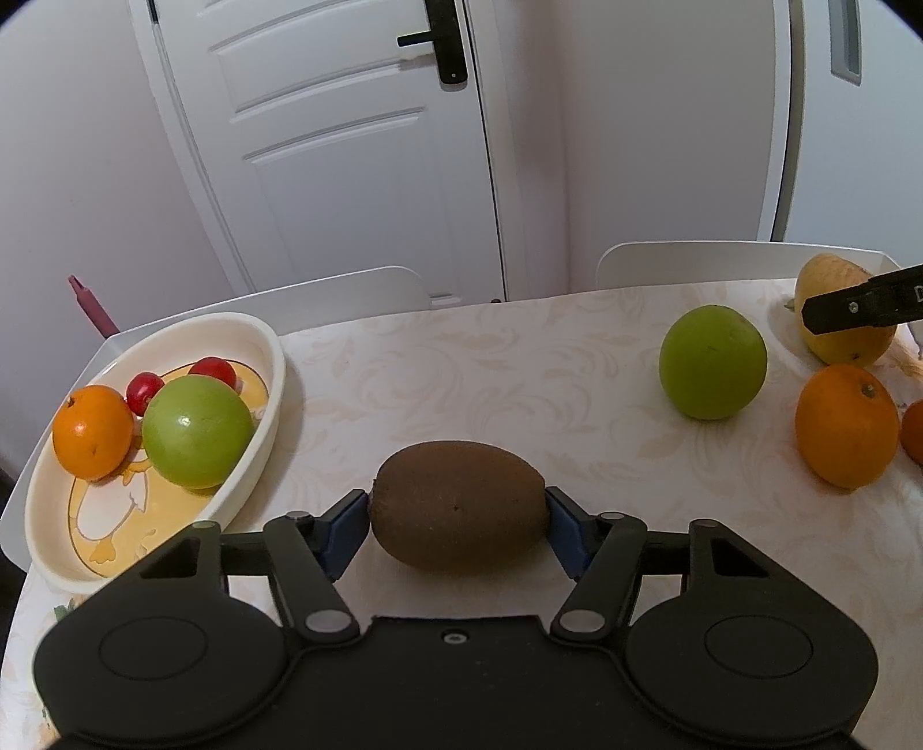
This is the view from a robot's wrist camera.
Query: If the right half of the photo were blacked out, could you still see the orange at [94, 426]?
A) no B) yes
Result: B) yes
Query: A tight bounding box around the green apple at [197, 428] must grow to also include the brown kiwi. Which side edge has to be pushed outward, the left or right one?
A) right B) left
Result: A) right
Query: If you walked around to the far side and faced the camera, would the orange at [94, 426] be on your left or right relative to the brown kiwi?
A) right B) left
Result: A) right
